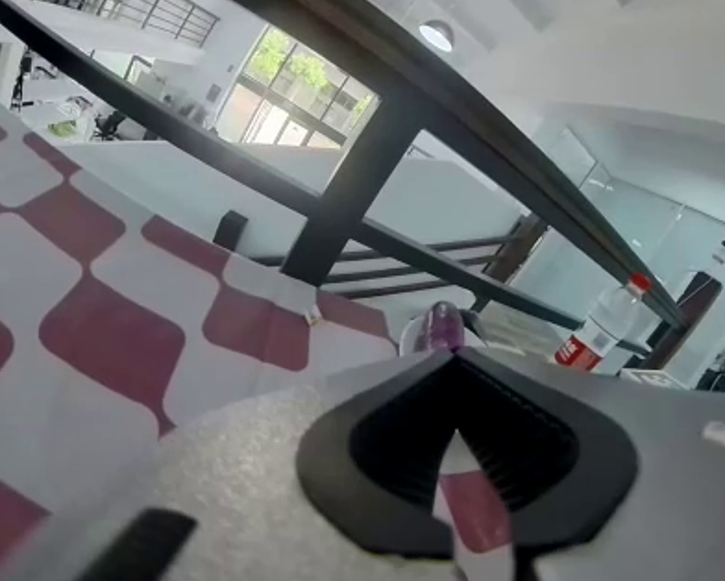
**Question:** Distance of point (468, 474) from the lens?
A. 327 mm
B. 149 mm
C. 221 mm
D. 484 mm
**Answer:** C

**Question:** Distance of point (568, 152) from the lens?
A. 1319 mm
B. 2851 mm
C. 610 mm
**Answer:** B

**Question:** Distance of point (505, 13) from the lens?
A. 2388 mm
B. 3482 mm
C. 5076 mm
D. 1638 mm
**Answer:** A

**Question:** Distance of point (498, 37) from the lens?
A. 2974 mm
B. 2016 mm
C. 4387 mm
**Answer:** A

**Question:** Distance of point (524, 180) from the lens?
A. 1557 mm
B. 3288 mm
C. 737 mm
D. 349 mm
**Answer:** D

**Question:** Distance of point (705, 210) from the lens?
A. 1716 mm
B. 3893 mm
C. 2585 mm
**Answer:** A

